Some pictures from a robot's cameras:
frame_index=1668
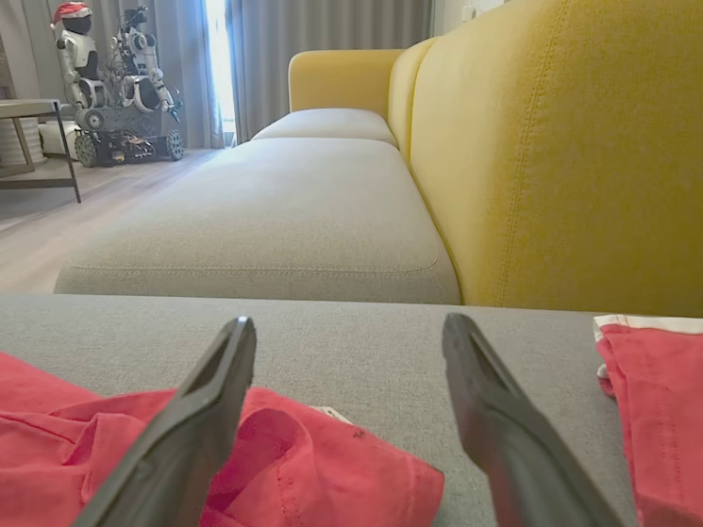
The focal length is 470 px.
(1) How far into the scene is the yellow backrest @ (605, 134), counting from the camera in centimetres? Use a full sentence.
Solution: The camera sees the yellow backrest @ (605, 134) at a depth of 48 cm.
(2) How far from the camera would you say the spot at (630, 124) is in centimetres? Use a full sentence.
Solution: From the look of it, the spot at (630, 124) is 47 cm from the camera.
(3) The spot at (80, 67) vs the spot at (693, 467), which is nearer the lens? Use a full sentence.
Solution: In this photo, of the spot at (80, 67) and the spot at (693, 467), the one closer to the camera is the spot at (693, 467).
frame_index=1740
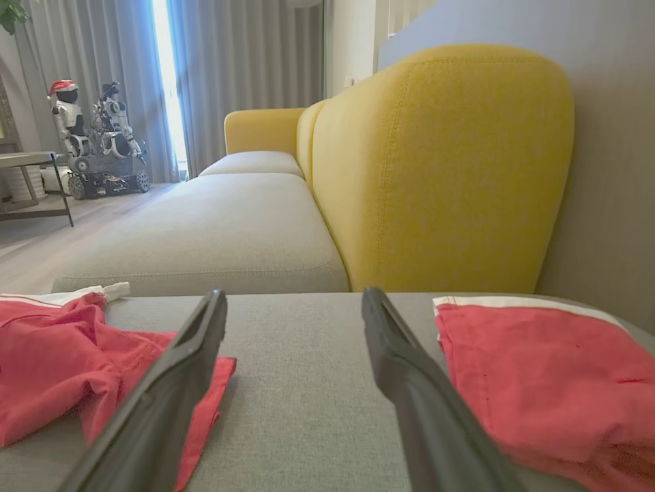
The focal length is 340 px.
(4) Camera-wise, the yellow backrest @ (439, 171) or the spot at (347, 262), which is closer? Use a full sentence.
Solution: Comparing how far the yellow backrest @ (439, 171) and the spot at (347, 262) are from the camera, the nearer is the yellow backrest @ (439, 171).
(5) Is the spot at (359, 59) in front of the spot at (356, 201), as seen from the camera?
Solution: No.
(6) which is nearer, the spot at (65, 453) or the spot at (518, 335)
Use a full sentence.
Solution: Weighing the spot at (65, 453) against the spot at (518, 335) for camera distance, the nearer is the spot at (65, 453).
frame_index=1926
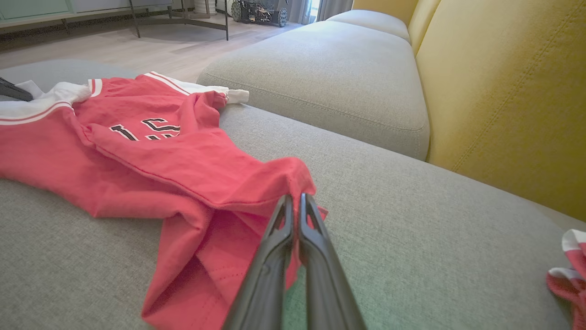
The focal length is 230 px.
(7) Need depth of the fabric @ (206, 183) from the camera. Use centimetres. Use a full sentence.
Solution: Relative to the camera, the fabric @ (206, 183) sits at a depth of 13 cm.
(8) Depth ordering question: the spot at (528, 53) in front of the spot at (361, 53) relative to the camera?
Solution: Yes.
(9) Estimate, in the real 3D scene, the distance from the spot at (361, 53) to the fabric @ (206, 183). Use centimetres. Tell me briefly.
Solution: Straight-line distance, the spot at (361, 53) to the fabric @ (206, 183): 73 cm.
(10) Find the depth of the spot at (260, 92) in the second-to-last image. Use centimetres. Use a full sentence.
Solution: The depth of the spot at (260, 92) in the second-to-last image is 341 cm.
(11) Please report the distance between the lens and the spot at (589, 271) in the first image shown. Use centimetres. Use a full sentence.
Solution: The distance between the lens and the spot at (589, 271) in the first image shown is 53 cm.
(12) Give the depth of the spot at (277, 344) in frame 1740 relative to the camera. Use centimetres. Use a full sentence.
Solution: Along the camera's viewing axis, the spot at (277, 344) in frame 1740 is 30 cm out.
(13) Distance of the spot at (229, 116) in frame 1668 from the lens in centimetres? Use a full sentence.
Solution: From the look of it, the spot at (229, 116) in frame 1668 is 365 cm from the camera.
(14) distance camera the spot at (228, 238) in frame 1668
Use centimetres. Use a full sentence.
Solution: The scene depth at the spot at (228, 238) in frame 1668 is 64 cm.
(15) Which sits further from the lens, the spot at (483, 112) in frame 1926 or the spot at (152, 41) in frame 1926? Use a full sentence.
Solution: Comparing the spot at (483, 112) in frame 1926 and the spot at (152, 41) in frame 1926, the more distant object is the spot at (152, 41) in frame 1926.
